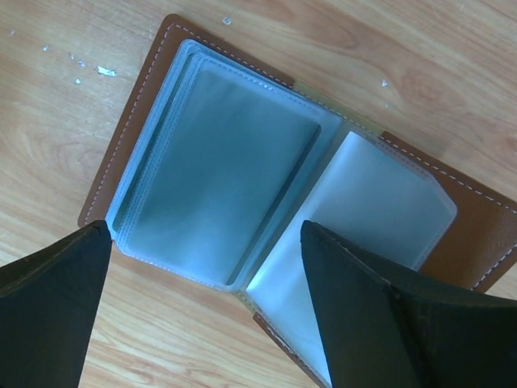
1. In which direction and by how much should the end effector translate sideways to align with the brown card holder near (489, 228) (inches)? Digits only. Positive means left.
-3.8
